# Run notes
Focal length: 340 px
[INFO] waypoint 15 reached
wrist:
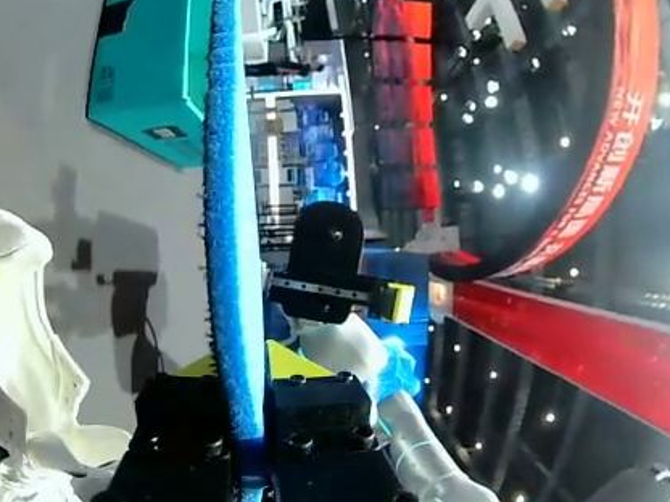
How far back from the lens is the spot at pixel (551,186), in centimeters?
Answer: 429
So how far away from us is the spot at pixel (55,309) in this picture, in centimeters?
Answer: 27
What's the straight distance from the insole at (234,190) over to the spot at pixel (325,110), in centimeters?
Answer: 658
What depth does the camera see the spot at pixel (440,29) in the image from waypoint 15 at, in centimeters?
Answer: 590
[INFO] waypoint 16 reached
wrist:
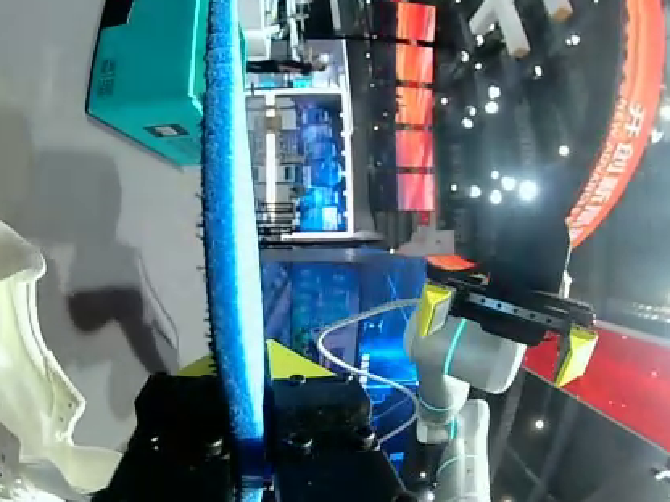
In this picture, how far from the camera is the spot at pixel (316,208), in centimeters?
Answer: 641
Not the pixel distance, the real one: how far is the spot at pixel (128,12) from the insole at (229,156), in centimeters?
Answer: 44
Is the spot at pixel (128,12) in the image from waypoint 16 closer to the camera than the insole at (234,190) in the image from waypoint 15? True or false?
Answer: false
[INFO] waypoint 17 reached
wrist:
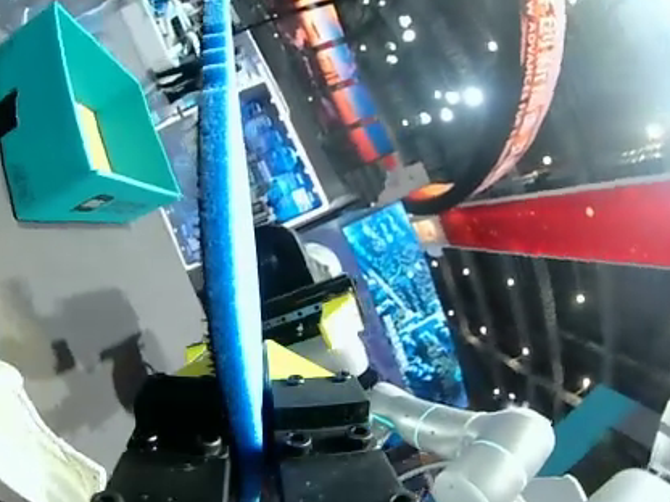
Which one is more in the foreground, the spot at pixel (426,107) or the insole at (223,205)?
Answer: insole at (223,205)
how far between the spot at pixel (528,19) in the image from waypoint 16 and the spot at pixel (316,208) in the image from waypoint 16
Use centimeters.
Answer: 536
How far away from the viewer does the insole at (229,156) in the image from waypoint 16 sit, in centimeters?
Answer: 6
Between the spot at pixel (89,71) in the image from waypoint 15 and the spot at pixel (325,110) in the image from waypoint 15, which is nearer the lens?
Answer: spot at pixel (89,71) in the image from waypoint 15
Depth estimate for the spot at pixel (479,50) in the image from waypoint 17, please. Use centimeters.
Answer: 417
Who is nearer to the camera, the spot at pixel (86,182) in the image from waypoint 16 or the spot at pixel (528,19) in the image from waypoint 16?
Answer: spot at pixel (86,182) in the image from waypoint 16
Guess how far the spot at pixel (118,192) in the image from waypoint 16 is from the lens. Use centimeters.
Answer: 40
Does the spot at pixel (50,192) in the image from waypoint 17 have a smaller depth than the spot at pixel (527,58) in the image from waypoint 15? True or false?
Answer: true
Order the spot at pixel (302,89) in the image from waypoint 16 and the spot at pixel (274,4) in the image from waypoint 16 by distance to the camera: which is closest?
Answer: spot at pixel (274,4) in the image from waypoint 16
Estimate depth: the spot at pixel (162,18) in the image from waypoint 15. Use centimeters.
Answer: 32
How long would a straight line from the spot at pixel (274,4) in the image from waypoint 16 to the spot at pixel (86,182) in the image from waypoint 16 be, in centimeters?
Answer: 616
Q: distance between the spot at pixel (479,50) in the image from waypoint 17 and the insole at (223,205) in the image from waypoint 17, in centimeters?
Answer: 553
